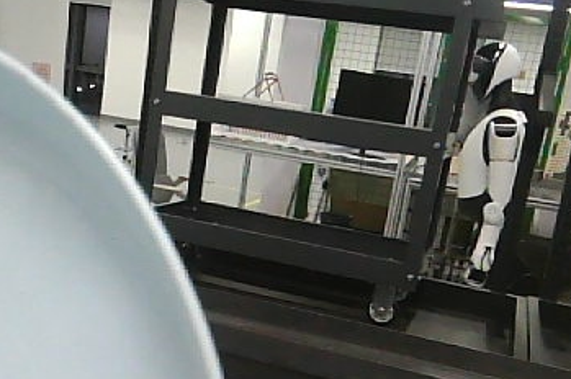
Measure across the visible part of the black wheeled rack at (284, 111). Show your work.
Real size ≈ 72.7 cm
Edges: (147, 73), (445, 157)
Size in pixels = √((445 − 147)² + (157 − 73)²) = 310 px
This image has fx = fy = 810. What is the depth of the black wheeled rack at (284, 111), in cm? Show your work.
Depth = focal length × real size ÷ size in pixels = 810 × 72.7 ÷ 310 = 190.0 cm
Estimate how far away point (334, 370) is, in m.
1.050
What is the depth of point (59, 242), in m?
0.157
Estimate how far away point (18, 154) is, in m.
0.159
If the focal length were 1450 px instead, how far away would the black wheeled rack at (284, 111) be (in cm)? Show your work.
Depth = focal length × real size ÷ size in pixels = 1450 × 72.7 ÷ 310 = 340.0 cm
